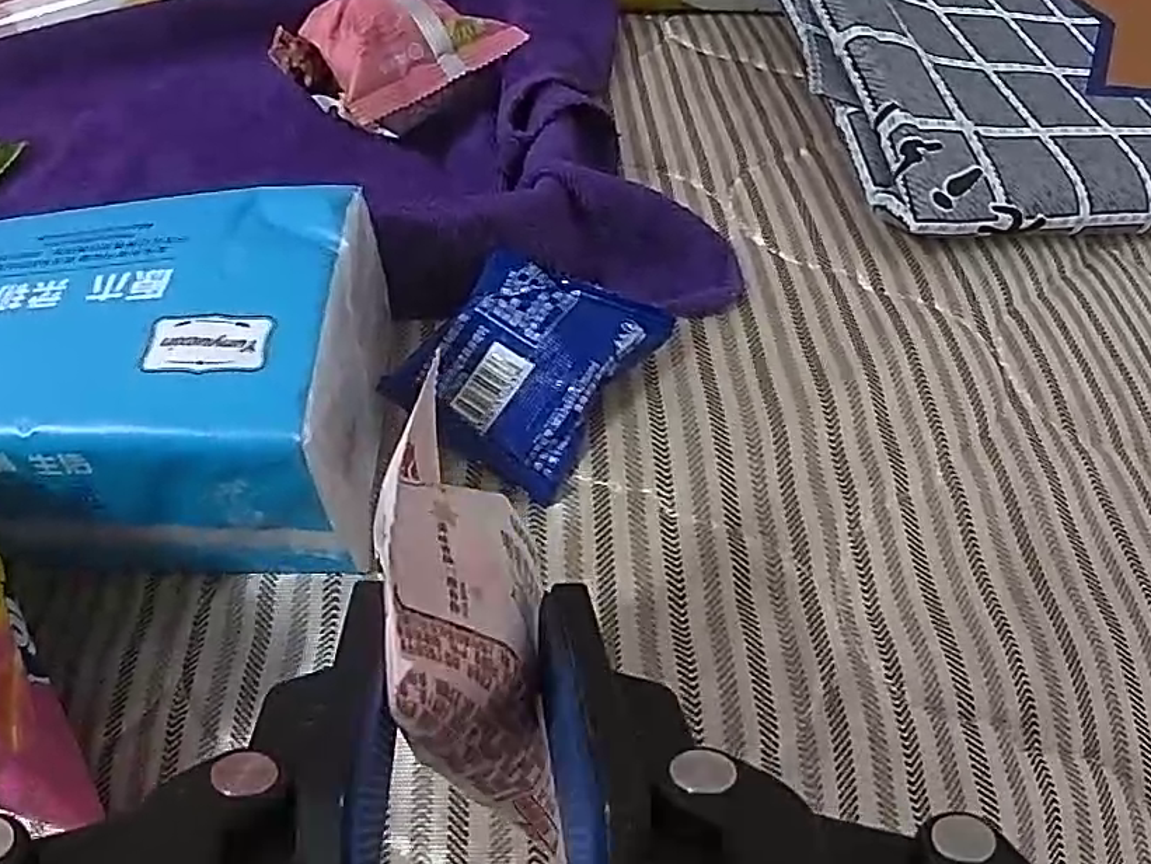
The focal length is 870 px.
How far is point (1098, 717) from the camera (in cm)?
15.1
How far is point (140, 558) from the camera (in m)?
0.200
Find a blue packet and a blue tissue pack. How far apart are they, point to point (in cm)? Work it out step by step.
Blue packet: pixel (539, 356), depth ≈ 22.0 cm
Blue tissue pack: pixel (118, 370), depth ≈ 17.2 cm
Difference in the image plane ≈ 9.2 cm
Depth difference = 22.0 - 17.2 = 4.8 cm
Distance = √(difference in the image plane² + depth difference²) = √(9.2² + 4.8²) = 10.4 cm
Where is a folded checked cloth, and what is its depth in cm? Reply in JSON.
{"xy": [1015, 20], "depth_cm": 30.6}
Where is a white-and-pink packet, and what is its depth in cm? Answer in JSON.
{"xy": [461, 623], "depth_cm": 10.8}
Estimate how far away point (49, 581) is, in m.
0.206
